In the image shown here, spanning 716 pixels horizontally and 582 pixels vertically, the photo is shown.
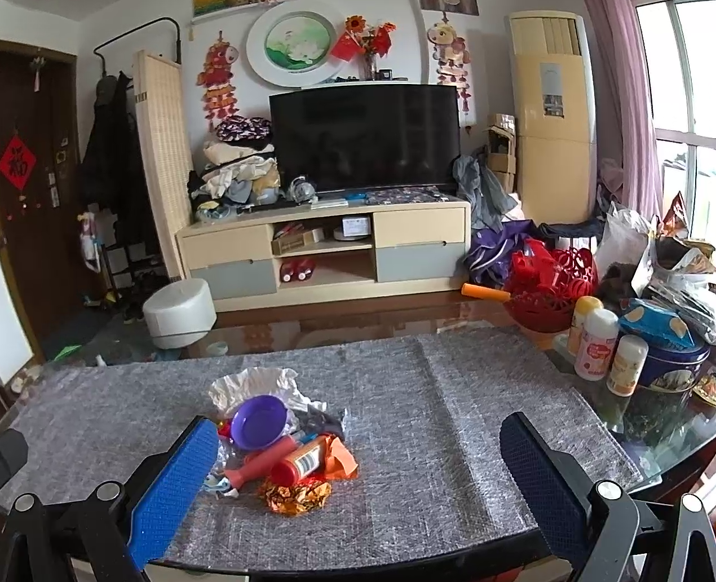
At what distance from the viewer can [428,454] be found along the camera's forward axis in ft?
1.19

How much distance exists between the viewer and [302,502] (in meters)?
0.29

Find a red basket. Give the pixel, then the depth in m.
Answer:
(555, 285), 0.565 m

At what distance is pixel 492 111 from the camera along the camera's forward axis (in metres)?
1.94

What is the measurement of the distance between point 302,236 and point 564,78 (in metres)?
1.72

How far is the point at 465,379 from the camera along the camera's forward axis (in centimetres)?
48.8

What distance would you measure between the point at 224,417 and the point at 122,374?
32.6cm

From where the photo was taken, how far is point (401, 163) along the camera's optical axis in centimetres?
194.2

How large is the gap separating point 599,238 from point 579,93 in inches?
32.25

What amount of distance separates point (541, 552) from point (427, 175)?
1.99 m

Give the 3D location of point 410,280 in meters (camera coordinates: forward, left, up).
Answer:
(1.762, -0.265, 0.055)

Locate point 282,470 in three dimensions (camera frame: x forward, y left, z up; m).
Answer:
(0.289, 0.071, -0.167)

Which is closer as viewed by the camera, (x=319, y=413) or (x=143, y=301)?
(x=319, y=413)

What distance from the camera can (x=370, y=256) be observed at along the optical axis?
1884 mm

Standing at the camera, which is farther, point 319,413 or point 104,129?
point 104,129

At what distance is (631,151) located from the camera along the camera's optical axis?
1.26 m

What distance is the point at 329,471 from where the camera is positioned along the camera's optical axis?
0.33m

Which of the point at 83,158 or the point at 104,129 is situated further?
the point at 83,158

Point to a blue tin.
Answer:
(673, 364)

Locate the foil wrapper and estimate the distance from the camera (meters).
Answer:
[296,497], 0.286 meters

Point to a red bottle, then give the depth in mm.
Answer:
(300,461), 302 mm
